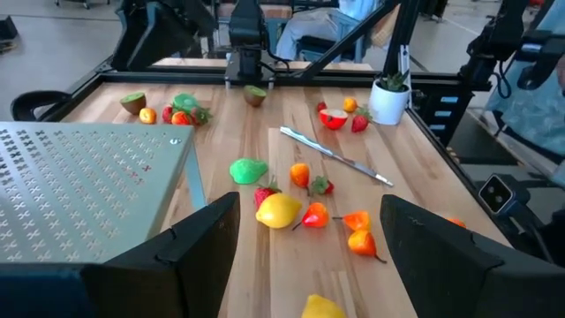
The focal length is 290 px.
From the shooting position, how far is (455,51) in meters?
3.519

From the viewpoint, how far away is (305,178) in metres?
0.434

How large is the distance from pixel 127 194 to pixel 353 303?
245 mm

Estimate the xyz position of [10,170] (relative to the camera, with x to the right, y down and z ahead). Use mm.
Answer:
(-212, 8, 219)

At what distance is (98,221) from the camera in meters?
0.183

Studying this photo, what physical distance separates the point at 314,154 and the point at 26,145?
383 mm

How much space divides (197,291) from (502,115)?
2765mm

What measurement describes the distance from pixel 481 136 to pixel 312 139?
2.255 metres

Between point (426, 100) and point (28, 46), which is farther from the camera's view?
point (28, 46)

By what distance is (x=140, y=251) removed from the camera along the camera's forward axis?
63 mm

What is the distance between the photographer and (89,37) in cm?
366.3

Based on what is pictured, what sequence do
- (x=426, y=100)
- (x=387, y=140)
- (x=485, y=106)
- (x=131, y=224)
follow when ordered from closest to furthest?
1. (x=131, y=224)
2. (x=387, y=140)
3. (x=426, y=100)
4. (x=485, y=106)

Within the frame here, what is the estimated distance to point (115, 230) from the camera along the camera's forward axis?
179mm

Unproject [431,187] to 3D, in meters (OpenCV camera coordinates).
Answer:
(0.234, 0.042, 0.452)

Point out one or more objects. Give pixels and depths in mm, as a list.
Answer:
- silver knife (335, 156): 499 mm
- small white cup (388, 99): 566 mm

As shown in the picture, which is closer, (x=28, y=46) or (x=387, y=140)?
(x=387, y=140)

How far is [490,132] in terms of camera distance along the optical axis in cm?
228.1

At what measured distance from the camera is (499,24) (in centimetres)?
64.0
